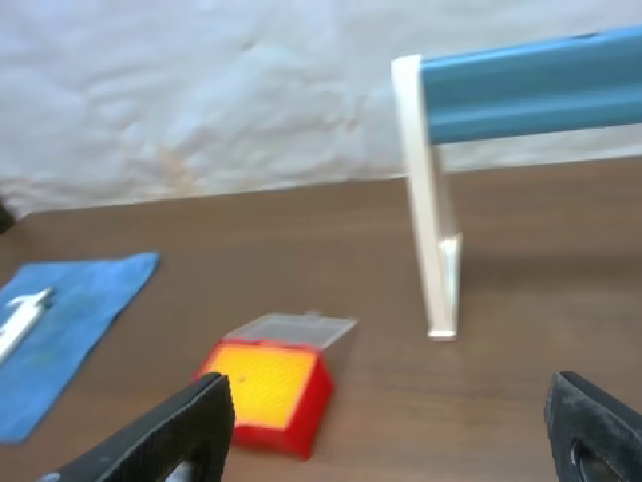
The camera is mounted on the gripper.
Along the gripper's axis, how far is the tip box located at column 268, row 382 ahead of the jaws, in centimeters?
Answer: 23cm.
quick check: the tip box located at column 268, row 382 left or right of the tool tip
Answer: Left.
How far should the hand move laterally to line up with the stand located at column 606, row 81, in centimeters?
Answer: 16cm right.
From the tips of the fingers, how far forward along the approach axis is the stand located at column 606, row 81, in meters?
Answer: 0.28m.
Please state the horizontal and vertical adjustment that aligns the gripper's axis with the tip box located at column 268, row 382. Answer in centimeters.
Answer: 12cm left, 24cm down.
